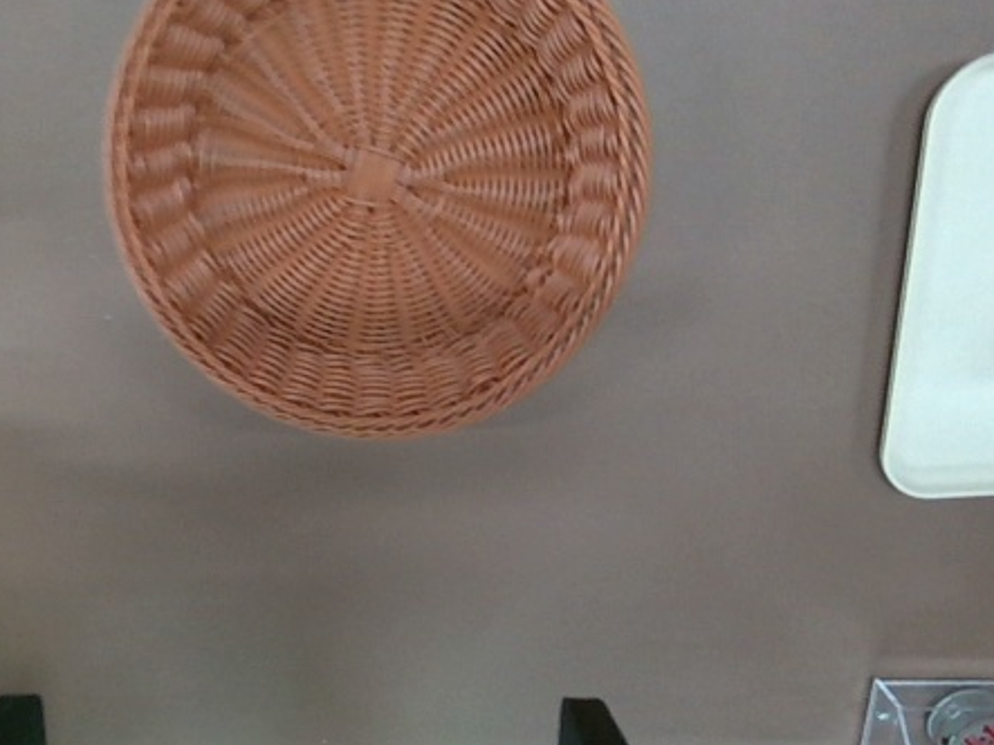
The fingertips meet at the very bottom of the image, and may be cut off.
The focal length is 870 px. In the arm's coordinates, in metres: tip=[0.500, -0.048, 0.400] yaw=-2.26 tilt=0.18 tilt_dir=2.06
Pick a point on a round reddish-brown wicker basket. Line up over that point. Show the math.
Round reddish-brown wicker basket: at (382, 153)
Spot straight below the gripper: (394, 307)
Gap right in the image ≈ -0.007 m
Gap up in the image ≈ 0.090 m
Image right, in the arm's axes = (cos(yaw), sin(yaw)) = (cos(-2.26), sin(-2.26)) = (-0.636, -0.772)
Image up, in the arm's axes = (-sin(yaw), cos(yaw)) = (0.772, -0.636)
Move = gap right × image right + gap up × image up = -0.007 × (-0.636, -0.772) + 0.090 × (0.772, -0.636) = (0.074, -0.052) m
New position = tip + move = (0.500, -0.048) + (0.074, -0.052) = (0.574, -0.100) m
Distance to move = √(0.074² + (-0.052)²) = 0.090 m
Lined up before moving (within 0.02 m)? 0.090 ≥ 0.02, so no
